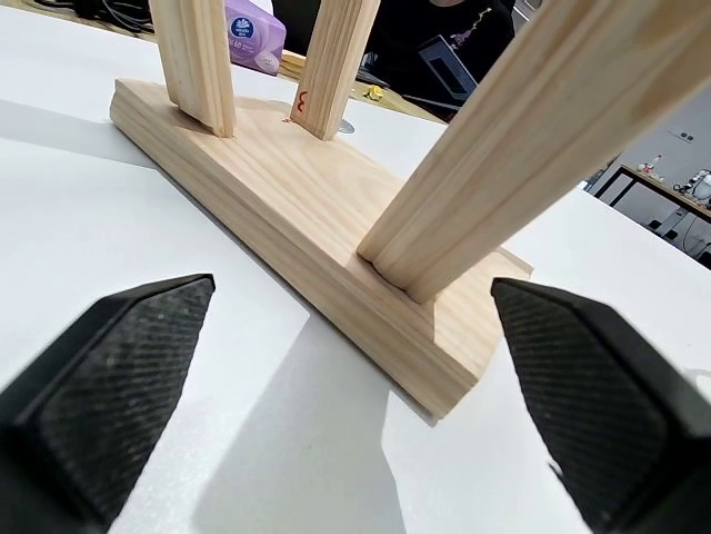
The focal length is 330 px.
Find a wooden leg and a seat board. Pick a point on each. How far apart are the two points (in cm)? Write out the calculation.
Wooden leg: at (332, 55), depth ≈ 23.3 cm
Seat board: at (282, 195), depth ≈ 16.5 cm
Difference across the image ≈ 11.4 cm
Depth difference = 23.3 - 16.5 = 6.8 cm
Distance = √(difference across the image² + depth difference²) = √(11.4² + 6.8²) = 13.3 cm
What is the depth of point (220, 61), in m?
0.169
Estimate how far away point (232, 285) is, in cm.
14.7
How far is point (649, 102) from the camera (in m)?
0.081
